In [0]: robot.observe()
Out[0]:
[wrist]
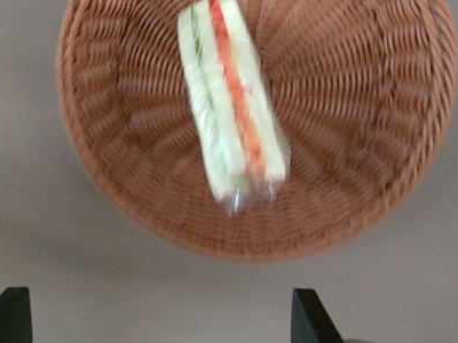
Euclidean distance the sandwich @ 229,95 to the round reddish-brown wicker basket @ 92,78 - 13.0 cm
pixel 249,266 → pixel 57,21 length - 29.8 cm
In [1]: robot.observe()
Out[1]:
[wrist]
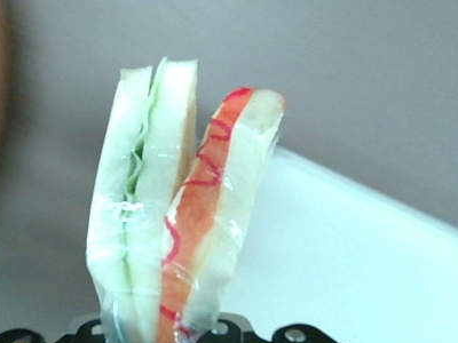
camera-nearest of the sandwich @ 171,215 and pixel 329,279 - the sandwich @ 171,215
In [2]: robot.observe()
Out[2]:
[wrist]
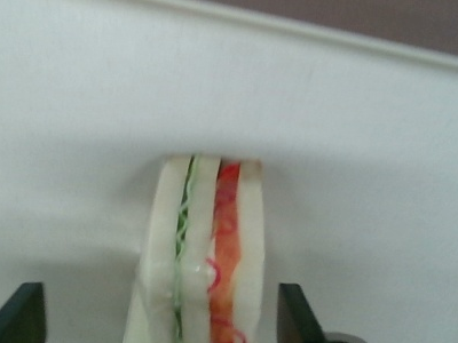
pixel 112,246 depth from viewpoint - 22.5 cm
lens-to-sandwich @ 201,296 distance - 16.8 cm
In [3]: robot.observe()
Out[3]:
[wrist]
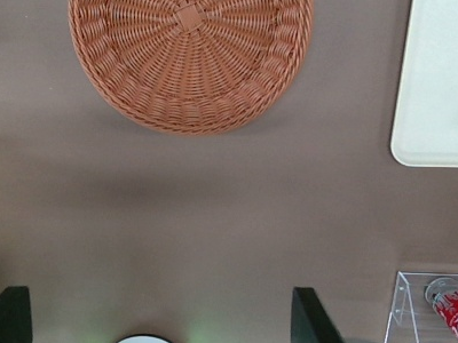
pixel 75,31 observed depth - 52.3 cm
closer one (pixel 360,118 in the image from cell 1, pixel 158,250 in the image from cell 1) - pixel 158,250 in the image from cell 1
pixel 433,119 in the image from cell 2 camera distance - 23.4 cm
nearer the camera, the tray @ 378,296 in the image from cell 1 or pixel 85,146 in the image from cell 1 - pixel 85,146 in the image from cell 1
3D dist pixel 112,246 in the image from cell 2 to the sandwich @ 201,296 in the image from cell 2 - 7.6 cm
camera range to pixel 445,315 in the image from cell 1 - 33.5 cm
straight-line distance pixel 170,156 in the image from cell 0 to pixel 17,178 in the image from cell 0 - 16.7 cm
